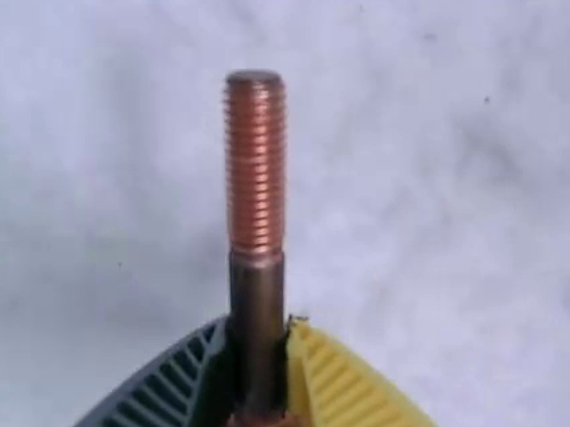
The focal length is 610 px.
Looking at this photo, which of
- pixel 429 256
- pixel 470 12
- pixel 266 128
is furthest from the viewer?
pixel 429 256

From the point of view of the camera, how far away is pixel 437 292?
0.499ft

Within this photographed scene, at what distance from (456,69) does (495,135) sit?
0.018 meters

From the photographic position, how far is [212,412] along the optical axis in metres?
0.105

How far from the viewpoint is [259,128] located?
0.100 metres

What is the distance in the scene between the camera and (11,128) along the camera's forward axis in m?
0.138

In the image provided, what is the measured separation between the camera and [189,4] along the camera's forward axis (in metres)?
0.128

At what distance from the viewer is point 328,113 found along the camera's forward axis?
136mm

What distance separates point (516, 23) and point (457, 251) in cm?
5.3

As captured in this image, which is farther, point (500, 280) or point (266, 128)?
point (500, 280)

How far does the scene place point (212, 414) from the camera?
4.12 inches

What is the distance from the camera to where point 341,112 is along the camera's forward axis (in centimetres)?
13.6

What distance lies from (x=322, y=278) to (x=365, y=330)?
19 millimetres

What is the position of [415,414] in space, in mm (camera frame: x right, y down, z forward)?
(22, 33, 99)

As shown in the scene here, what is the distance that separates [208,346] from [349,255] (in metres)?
0.048

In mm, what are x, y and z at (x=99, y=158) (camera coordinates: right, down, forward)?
(-42, -13, 140)

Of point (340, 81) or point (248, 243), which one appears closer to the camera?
point (248, 243)

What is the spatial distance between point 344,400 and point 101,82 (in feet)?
0.277

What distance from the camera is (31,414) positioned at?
16.7 cm

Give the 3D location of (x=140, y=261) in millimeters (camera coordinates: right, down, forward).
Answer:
(-35, 12, 149)

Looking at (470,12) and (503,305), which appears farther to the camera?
(503,305)

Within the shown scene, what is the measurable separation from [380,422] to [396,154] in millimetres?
64

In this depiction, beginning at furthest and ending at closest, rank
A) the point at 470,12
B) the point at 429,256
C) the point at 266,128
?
1. the point at 429,256
2. the point at 470,12
3. the point at 266,128
